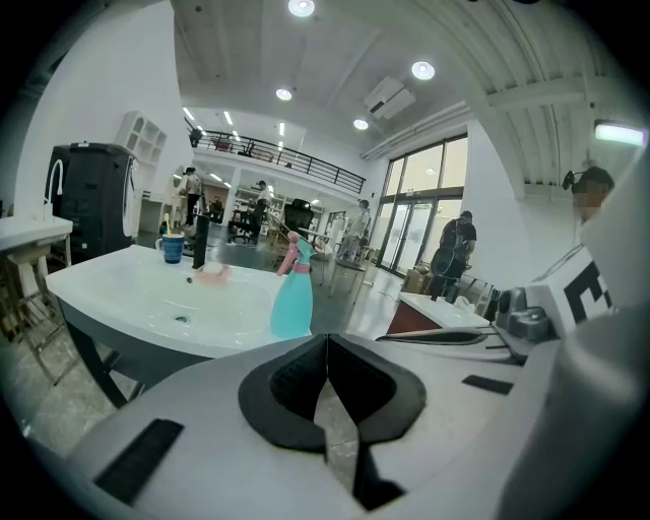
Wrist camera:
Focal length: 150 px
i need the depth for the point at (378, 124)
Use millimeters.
approximately 4184 millimeters
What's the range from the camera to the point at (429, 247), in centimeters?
approximately 354.1 centimeters
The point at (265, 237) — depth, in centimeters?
approximately 440.6 centimeters
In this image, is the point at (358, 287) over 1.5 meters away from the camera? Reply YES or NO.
YES
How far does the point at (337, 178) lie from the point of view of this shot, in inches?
approximately 229.6 inches
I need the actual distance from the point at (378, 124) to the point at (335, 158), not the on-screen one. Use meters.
approximately 2.116 meters
